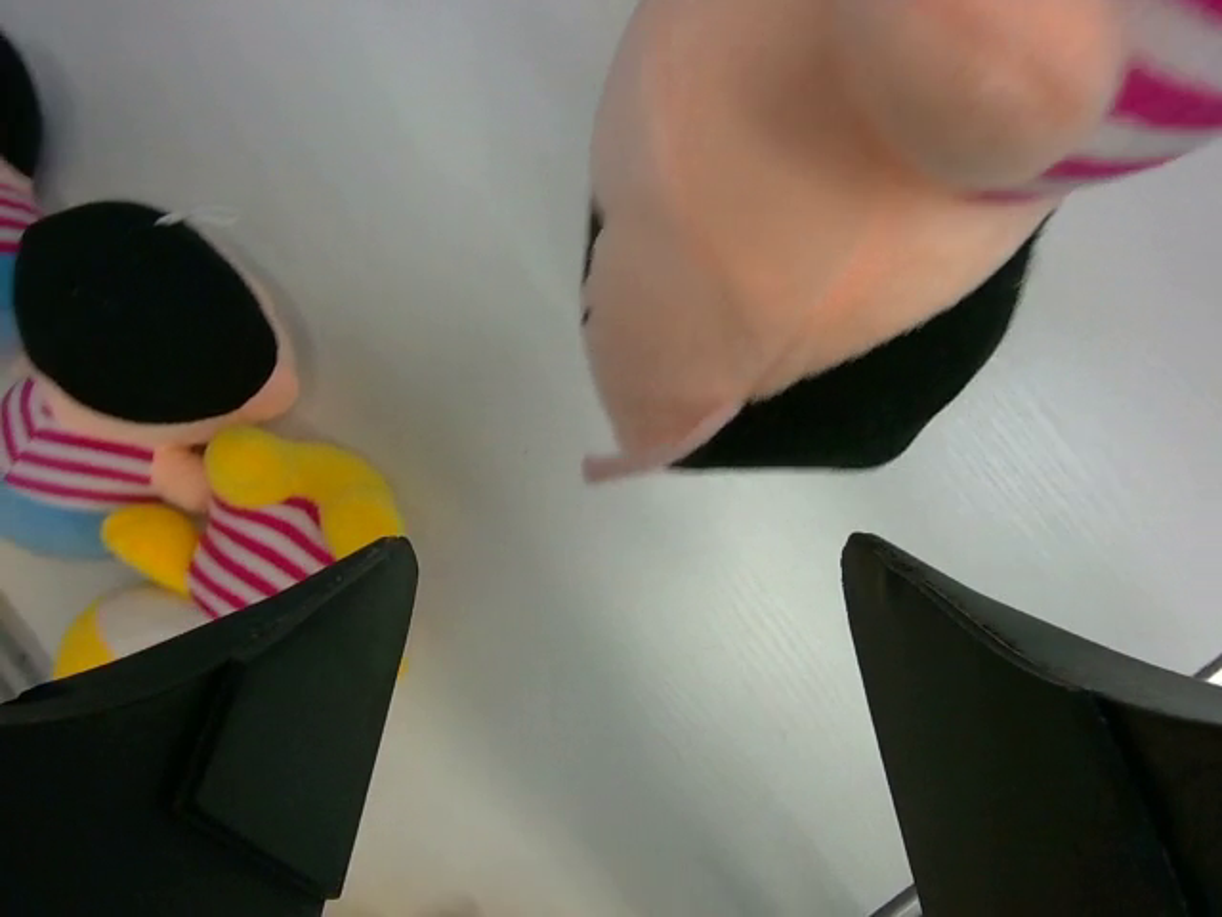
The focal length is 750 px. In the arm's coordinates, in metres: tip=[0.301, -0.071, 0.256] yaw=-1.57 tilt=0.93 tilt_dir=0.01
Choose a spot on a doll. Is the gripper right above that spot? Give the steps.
Doll: at (829, 176)
Spot straight below the gripper: (643, 523)
Gap right in the image ≈ 0.028 m
Gap up in the image ≈ 0.051 m
Image right, in the arm's axes = (cos(yaw), sin(yaw)) = (cos(-1.57), sin(-1.57)) = (0.001, -1.000)
Image up, in the arm's axes = (-sin(yaw), cos(yaw)) = (1.000, 0.001)
Move = gap right × image right + gap up × image up = 0.028 × (0.001, -1.000) + 0.051 × (1.000, 0.001) = (0.051, -0.028) m
New position = tip + move = (0.301, -0.071) + (0.051, -0.028) = (0.352, -0.099) m
Distance to move = √(0.051² + (-0.028)²) = 0.058 m
Lined up (within 0.02 m)? 0.058 ≥ 0.02, so no
